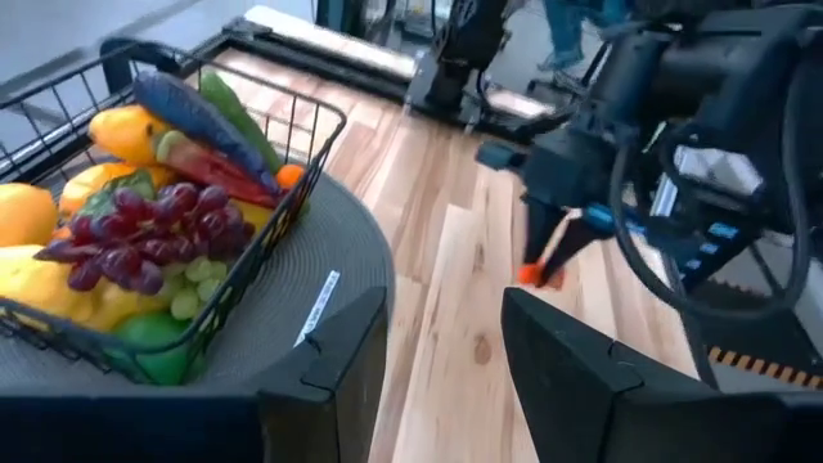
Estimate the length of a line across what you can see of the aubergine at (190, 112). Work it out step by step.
Actual span ≈ 13.8 cm
Edges: (135, 76), (266, 163)
Span in the image = sqrt((266 - 135)^2 + (163 - 76)^2) = 157 px
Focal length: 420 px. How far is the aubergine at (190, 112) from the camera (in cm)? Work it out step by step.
Distance = focal length * actual span / span in the image = 420 * 13.8 / 157 = 36.9 cm
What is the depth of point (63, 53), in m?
1.82
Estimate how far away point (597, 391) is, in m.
0.06
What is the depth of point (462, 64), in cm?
63.9
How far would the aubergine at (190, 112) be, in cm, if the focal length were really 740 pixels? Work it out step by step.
Distance = focal length * actual span / span in the image = 740 * 13.8 / 157 = 65.0 cm
